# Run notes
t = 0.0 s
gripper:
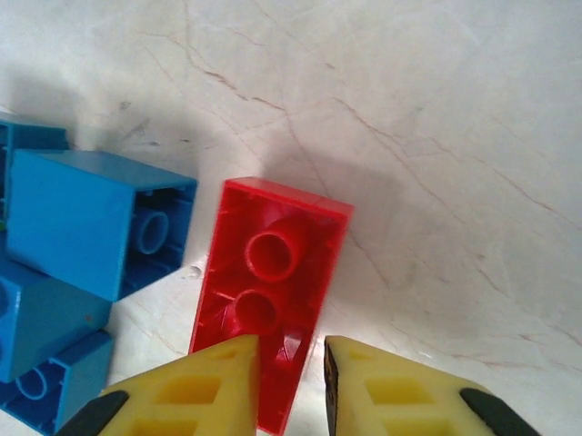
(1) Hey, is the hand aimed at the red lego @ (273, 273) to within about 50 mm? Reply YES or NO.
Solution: YES
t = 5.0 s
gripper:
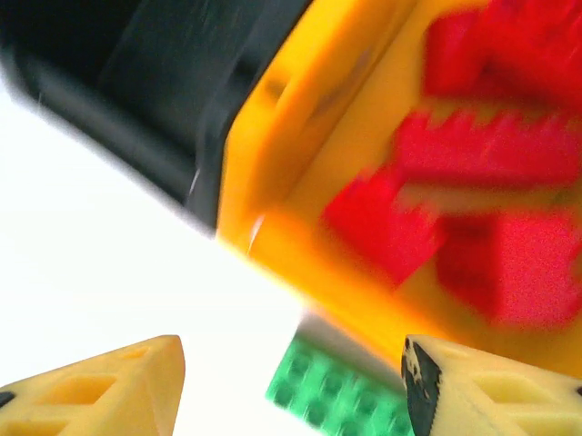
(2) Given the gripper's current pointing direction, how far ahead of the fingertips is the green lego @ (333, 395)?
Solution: It's 36 mm.
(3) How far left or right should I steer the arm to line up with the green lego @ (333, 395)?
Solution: 18 mm right to line up with the green lego @ (333, 395).
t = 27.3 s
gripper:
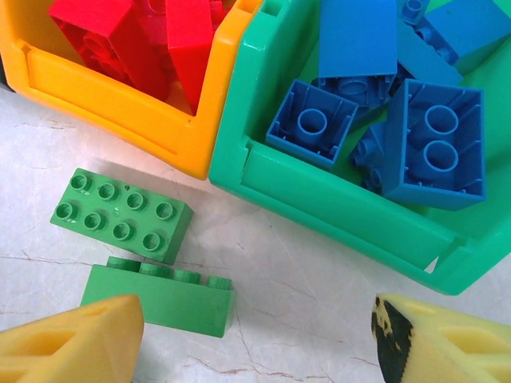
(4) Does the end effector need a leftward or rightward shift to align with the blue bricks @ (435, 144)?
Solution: For the blue bricks @ (435, 144), it's right.
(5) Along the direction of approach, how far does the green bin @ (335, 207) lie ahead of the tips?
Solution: Approximately 49 mm.
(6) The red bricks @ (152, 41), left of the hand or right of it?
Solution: Left, as far as I can tell.
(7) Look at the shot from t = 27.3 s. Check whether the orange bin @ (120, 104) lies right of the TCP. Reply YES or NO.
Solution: NO
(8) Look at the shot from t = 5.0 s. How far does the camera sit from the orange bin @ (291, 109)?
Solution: It's roughly 103 mm from the lens.
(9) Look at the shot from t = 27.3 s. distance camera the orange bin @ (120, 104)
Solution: Depth: 149 mm.
